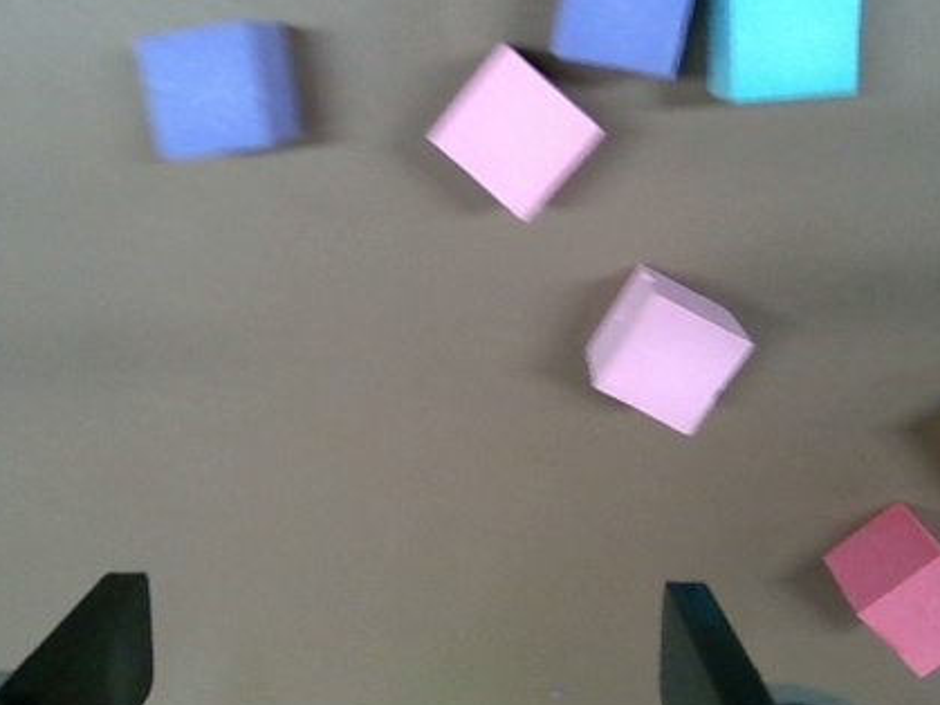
Horizontal move in the image needed to bring the pink cube at (900, 580) to the pink block at (508, 129): left.
In image terms, the vertical direction the pink block at (508, 129) must move to reach the pink cube at (900, 580) is down.
